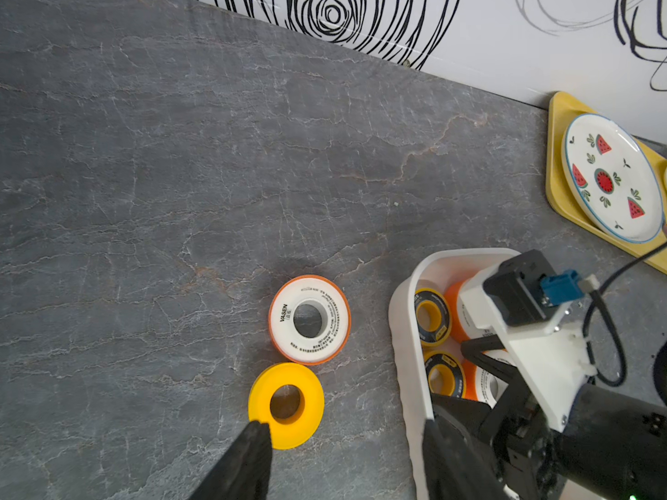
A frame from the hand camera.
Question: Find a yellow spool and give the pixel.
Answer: 312,408

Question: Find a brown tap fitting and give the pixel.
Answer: I don't see a brown tap fitting.

